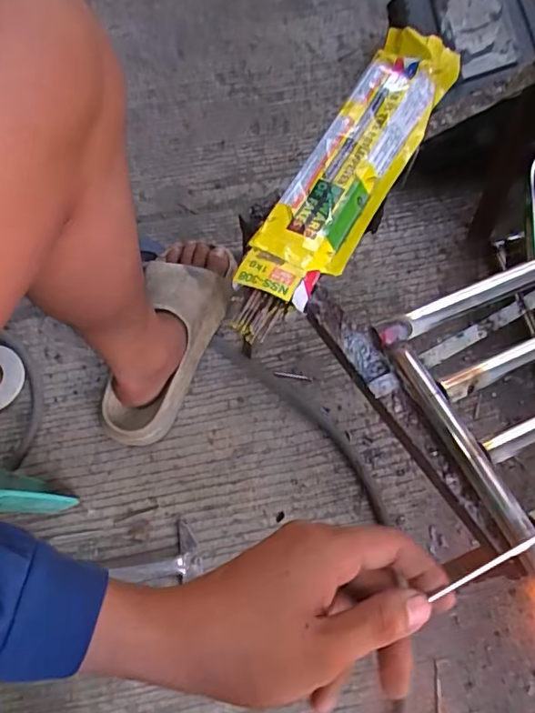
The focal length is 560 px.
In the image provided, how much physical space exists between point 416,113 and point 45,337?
0.573 m

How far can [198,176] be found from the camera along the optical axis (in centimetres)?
91.9

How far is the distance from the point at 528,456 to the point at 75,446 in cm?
57.6

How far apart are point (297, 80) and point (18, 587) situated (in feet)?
3.218

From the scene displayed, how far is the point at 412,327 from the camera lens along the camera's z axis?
1.435 feet

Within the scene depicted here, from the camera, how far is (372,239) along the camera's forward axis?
84.4 centimetres

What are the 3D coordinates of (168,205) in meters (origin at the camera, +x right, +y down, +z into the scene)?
(-0.158, -0.243, 0.896)

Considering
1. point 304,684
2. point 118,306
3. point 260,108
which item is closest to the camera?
point 304,684

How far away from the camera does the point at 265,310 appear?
44.9 centimetres

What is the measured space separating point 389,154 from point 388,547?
0.365 metres

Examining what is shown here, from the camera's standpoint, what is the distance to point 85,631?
24.6 centimetres

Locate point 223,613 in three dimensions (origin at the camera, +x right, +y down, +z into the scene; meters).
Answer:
(-0.020, 0.115, 0.251)

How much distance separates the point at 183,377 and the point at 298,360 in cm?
15.8

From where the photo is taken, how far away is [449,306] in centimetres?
44.7

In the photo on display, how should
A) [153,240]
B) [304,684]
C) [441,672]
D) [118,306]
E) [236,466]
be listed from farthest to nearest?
[153,240] > [236,466] > [441,672] > [118,306] > [304,684]

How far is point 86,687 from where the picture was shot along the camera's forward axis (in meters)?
0.612

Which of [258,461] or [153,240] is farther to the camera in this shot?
[153,240]

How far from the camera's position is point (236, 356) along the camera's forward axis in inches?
30.30

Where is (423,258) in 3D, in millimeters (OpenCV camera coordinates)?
(232, -146, 833)

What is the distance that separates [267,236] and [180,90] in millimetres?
689

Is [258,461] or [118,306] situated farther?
[258,461]

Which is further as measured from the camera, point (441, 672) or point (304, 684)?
point (441, 672)

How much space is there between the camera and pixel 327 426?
2.374ft
